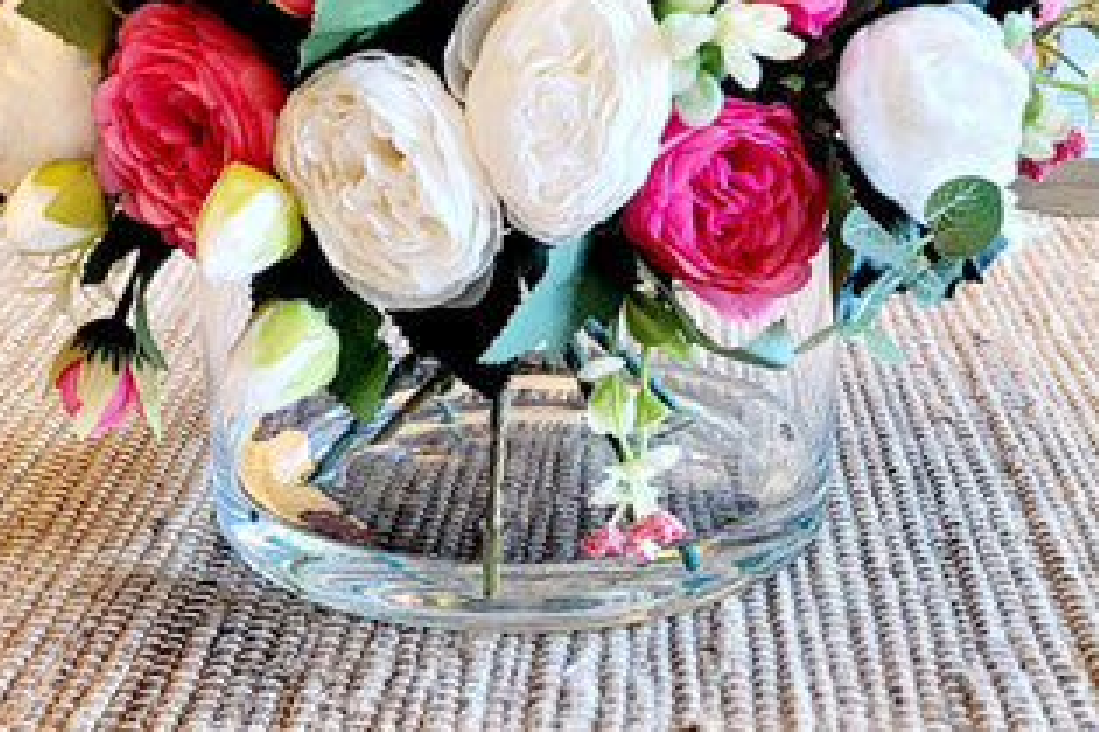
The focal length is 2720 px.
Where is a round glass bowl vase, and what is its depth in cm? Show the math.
Location: (523, 478)
Edges: (215, 499), (824, 464)
Span in the image = √((824 - 215)² + (499 - 464)²) = 610 px
True span ≈ 16.7 cm
Distance from the camera = focal length · true span / span in the image = 2720 · 16.7 / 610 = 74.5 cm
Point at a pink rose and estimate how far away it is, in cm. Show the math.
Location: (180, 113)
Edges: (155, 229), (204, 12)
Span in the image = √((204 - 155)² + (229 - 12)²) = 222 px
True span ≈ 5.4 cm
Distance from the camera = focal length · true span / span in the image = 2720 · 5.4 / 222 = 66.2 cm
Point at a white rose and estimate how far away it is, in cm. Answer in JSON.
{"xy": [561, 92], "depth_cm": 61.7}
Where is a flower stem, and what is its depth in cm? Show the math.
Location: (495, 492)
Edges: (488, 600), (505, 380)
Span in the image = √((505 - 488)² + (600 - 380)²) = 221 px
True span ≈ 5.7 cm
Distance from the camera = focal length · true span / span in the image = 2720 · 5.7 / 221 = 70.2 cm
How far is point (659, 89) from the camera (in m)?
0.627
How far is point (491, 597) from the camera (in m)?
0.701
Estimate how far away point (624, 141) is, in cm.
62.2
